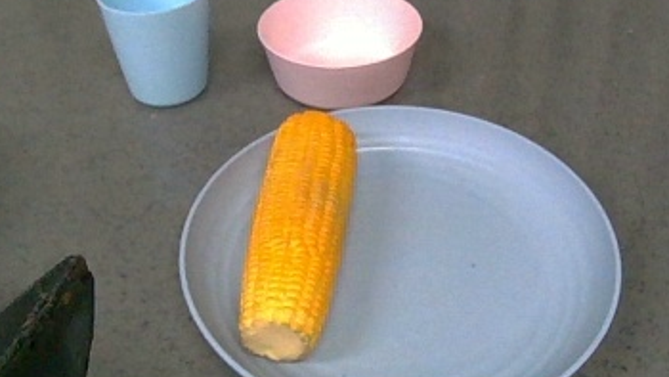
* **the corn at <299, 230> grasp width:** 4.8 centimeters.
* **the plate at <476, 268> → the corn at <299, 230> length:** 10.3 centimeters.
* **the plate at <476, 268> depth estimate:** 40.9 centimeters.
